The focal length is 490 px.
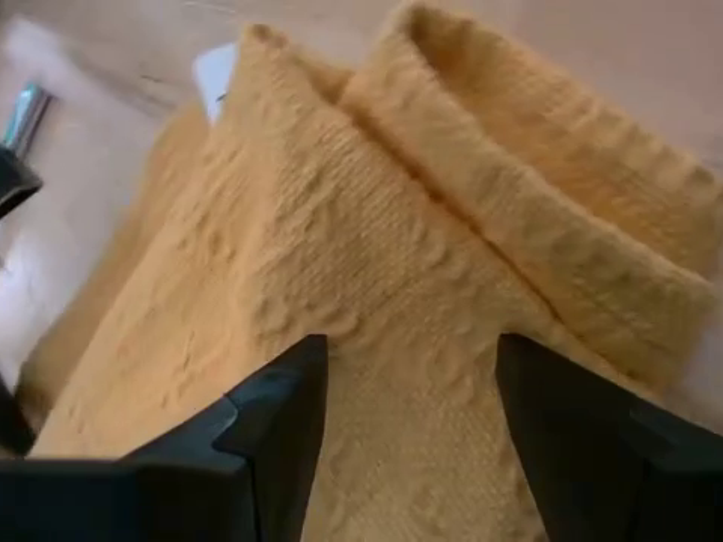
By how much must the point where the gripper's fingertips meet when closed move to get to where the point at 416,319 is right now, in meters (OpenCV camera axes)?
(-0.001, -0.007, 0.003)

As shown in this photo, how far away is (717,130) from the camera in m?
0.113

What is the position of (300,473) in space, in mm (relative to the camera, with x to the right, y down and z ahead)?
(-10, 32, 76)

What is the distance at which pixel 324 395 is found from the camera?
92mm

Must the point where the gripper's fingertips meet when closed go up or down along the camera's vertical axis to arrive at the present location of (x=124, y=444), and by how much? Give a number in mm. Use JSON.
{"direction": "down", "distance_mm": 37}

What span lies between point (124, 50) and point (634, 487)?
1.058 feet

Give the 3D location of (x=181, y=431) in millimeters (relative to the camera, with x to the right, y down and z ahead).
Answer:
(-23, 20, 62)

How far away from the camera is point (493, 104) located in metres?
0.123

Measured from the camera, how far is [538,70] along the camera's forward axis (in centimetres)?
11.9

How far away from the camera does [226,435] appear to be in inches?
2.37

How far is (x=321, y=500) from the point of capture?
11.8 centimetres

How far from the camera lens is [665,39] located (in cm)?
12.3

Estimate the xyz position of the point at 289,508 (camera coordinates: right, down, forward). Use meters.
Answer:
(-0.010, 0.035, 0.071)

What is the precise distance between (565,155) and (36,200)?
0.318 meters

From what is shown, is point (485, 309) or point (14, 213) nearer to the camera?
point (485, 309)

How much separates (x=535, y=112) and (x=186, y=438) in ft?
0.346

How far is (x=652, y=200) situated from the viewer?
0.104 meters

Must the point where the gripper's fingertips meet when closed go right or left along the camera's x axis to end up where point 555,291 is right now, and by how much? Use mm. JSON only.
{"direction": "right", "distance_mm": 28}

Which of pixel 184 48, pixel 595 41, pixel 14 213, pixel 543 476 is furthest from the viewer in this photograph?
pixel 14 213

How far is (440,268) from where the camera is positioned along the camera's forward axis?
110 mm

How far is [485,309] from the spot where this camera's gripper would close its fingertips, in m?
0.018

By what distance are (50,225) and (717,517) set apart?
332mm

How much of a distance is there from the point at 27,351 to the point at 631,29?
0.316 meters

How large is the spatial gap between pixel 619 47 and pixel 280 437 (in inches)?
5.21

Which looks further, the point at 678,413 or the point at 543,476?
the point at 678,413

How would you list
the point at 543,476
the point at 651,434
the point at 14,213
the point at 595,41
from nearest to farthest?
1. the point at 651,434
2. the point at 543,476
3. the point at 595,41
4. the point at 14,213

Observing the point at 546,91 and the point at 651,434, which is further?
the point at 546,91
